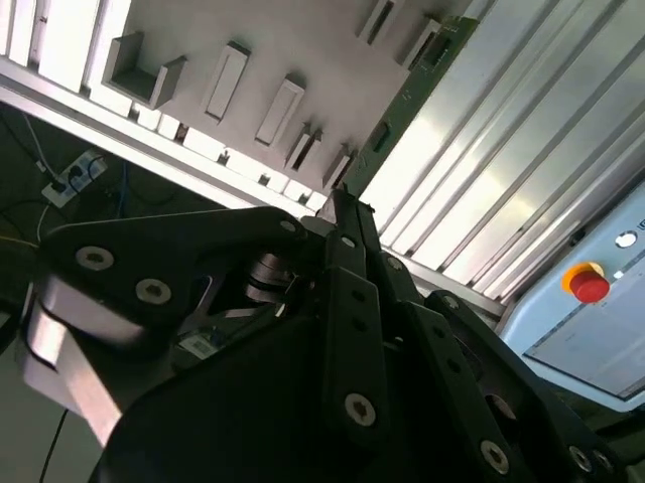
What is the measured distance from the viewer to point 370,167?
6.58 inches

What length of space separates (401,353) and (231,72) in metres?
0.263

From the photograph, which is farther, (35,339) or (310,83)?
(310,83)

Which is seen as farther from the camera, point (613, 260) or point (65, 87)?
point (613, 260)

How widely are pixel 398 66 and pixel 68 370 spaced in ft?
0.960

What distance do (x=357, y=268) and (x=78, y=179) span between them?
1.372 metres

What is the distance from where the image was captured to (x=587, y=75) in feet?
1.011

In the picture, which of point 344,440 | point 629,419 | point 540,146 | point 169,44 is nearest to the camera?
point 344,440

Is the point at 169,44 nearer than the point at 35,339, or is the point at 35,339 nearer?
the point at 35,339

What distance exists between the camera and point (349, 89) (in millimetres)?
308

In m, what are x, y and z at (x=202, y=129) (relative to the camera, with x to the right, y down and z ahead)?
(-0.097, -0.090, 0.327)

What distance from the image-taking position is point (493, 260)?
40.5 cm

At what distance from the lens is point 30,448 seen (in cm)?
132.0

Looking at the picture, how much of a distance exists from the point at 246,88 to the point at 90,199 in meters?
1.183

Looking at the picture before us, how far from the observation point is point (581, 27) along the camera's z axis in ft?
0.952

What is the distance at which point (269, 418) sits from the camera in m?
0.065

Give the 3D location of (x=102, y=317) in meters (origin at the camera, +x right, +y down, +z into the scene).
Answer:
(-0.038, 0.014, 0.068)

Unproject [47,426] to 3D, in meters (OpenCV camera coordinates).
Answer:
(-0.947, 0.652, 1.369)

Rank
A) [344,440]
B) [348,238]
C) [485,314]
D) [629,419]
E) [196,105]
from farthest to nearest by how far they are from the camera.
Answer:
[629,419], [485,314], [196,105], [348,238], [344,440]

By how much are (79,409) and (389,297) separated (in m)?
0.078

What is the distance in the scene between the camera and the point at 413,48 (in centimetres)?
27.2

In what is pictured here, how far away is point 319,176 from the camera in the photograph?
347 millimetres

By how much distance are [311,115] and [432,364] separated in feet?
0.880
